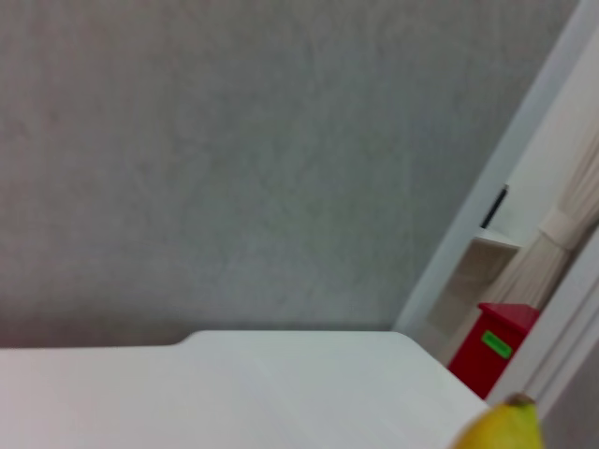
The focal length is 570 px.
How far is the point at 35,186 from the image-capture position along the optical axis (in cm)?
43.3

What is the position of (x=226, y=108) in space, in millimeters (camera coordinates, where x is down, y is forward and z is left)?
(-102, 490, 58)

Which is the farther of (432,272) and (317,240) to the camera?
(432,272)

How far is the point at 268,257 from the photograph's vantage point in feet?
2.002

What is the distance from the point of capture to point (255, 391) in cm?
53.5

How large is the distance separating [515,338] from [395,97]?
1.052 meters

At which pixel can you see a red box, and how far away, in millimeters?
(494,346), 1481 millimeters

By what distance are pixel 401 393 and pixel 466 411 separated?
0.304 ft

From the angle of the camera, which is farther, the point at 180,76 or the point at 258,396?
the point at 258,396

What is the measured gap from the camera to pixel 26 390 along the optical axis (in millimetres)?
415

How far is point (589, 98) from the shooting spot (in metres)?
1.567

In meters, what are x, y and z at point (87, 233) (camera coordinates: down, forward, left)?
(0.005, 0.478, 0.171)

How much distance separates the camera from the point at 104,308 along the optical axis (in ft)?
1.732

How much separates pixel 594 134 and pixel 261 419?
4.649ft

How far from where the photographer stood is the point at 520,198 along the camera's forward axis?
1.720m

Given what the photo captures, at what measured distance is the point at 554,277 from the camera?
1.640 meters

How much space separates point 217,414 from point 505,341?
3.799 ft

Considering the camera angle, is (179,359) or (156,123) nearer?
(156,123)
